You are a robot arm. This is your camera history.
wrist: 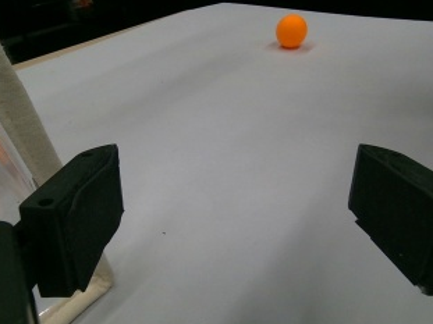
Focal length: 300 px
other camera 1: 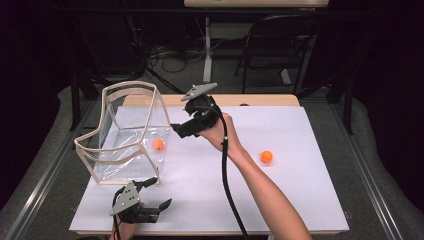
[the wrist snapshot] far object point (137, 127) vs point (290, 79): point (290, 79)
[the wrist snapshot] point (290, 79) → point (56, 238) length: 31 cm
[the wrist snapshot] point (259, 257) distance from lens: 16 cm
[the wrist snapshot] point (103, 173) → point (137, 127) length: 19 cm
